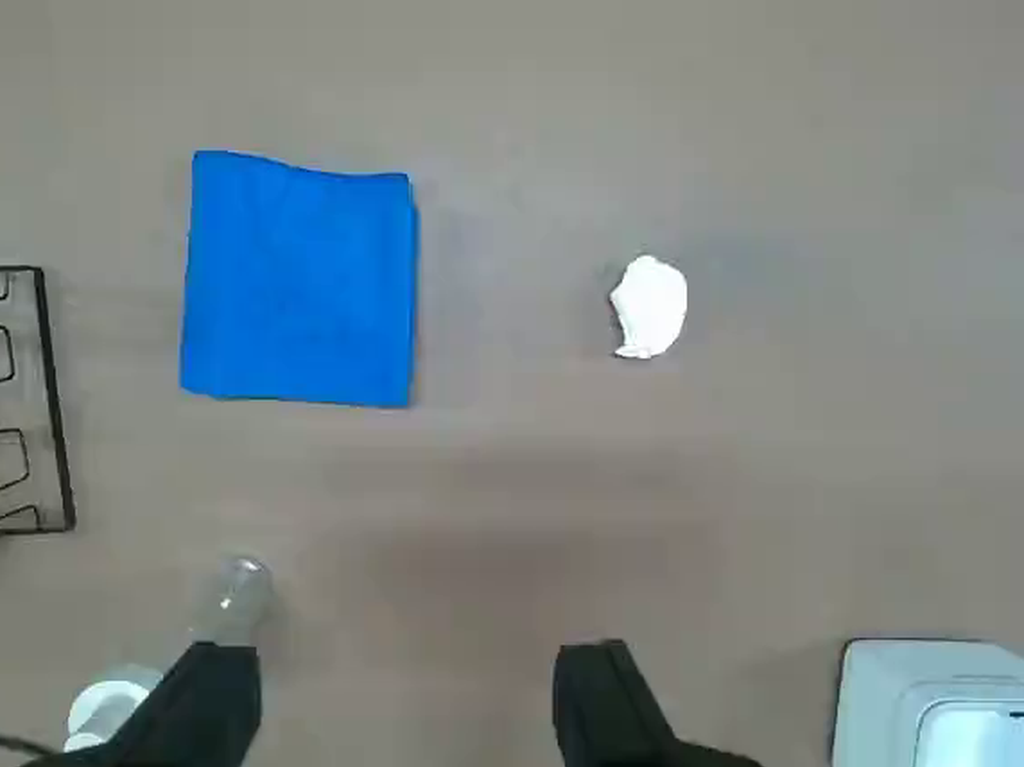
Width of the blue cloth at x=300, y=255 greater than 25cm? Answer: No
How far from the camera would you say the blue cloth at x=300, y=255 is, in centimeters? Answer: 54.8cm
